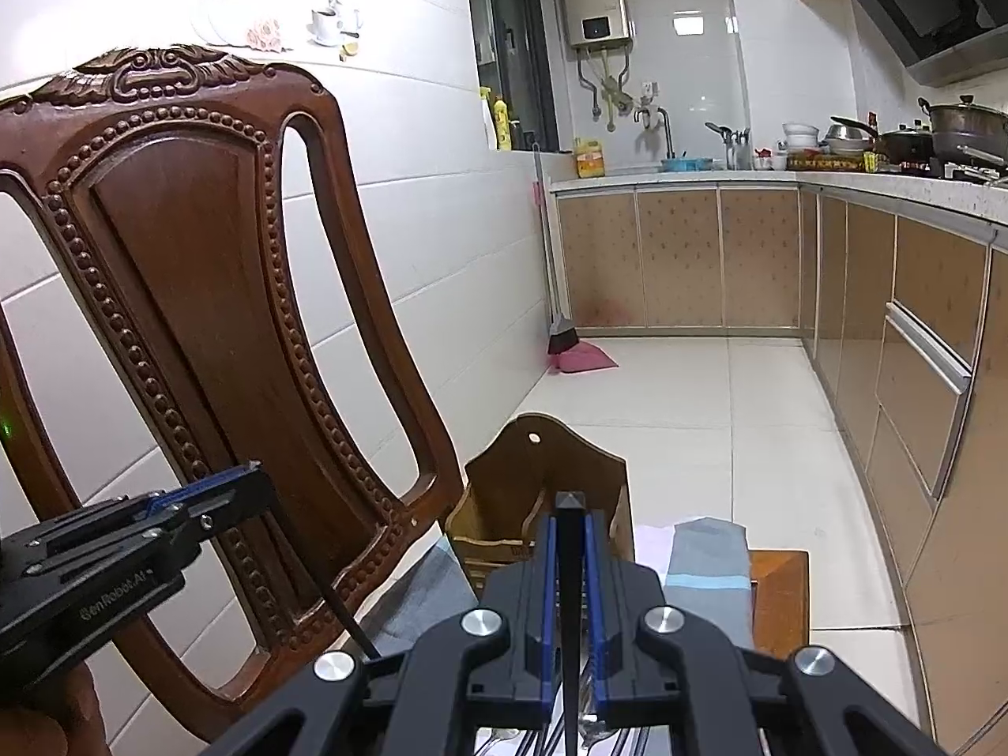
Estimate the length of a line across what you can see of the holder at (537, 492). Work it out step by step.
True span ~ 15.0 cm
Edges: (449, 515), (627, 474)
Span in the image = sqrt((627 - 449)**2 + (515 - 474)**2) = 183 px
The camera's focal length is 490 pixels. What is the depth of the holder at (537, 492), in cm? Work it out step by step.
Distance from the camera = focal length * true span / span in the image = 490 * 15.0 / 183 = 40.2 cm
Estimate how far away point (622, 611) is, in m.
0.080
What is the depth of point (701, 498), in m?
1.222
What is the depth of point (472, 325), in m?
1.463
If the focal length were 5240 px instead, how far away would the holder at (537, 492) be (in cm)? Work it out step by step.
Distance from the camera = focal length * true span / span in the image = 5240 * 15.0 / 183 = 429.5 cm
